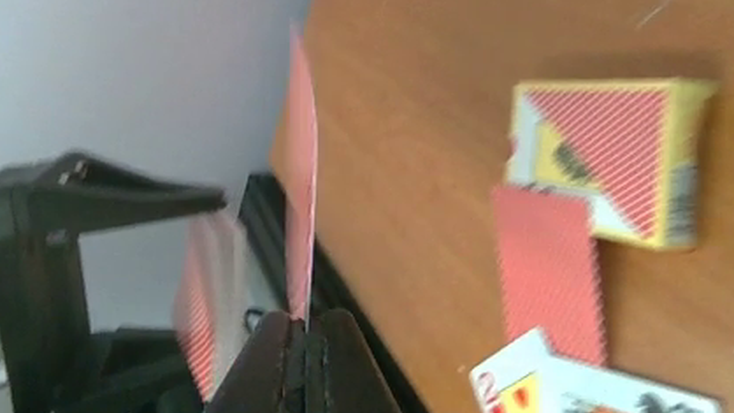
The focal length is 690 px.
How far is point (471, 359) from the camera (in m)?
0.38
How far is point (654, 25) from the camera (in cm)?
29.6
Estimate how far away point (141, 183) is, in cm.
30.0
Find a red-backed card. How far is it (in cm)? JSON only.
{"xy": [546, 246], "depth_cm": 31.5}
